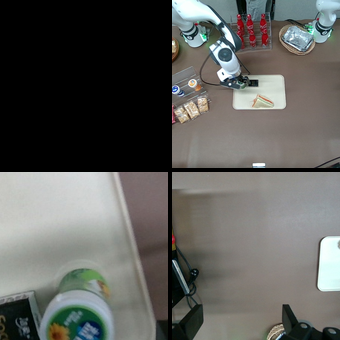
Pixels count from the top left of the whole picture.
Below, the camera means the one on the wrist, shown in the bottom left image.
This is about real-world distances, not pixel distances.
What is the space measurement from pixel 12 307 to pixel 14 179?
12.3 cm

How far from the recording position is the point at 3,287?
0.995ft

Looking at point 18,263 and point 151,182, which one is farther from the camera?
point 18,263

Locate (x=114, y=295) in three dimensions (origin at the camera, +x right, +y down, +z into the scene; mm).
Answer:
(32, 40, 297)

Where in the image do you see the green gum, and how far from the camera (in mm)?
(77, 327), 219 mm

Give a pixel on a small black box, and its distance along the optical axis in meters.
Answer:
(3,327), 0.283 meters

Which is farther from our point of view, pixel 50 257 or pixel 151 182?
pixel 50 257

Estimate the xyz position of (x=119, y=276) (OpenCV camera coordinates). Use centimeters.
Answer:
(3.6, 2.0, 29.2)

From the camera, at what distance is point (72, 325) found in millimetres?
218

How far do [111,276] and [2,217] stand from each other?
124 mm

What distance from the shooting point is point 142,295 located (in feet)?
0.970

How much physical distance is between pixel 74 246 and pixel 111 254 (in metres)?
0.038

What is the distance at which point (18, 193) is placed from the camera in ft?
0.912

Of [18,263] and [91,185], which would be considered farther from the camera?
[18,263]

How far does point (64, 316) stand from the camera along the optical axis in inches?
8.55

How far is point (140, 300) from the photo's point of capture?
297mm

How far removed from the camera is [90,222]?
28.1 centimetres

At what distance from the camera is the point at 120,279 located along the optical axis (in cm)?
29.3

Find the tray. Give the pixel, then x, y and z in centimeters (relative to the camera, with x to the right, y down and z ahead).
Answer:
(38, 188), at (-4.5, -6.7, 27.6)

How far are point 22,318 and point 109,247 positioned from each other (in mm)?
107
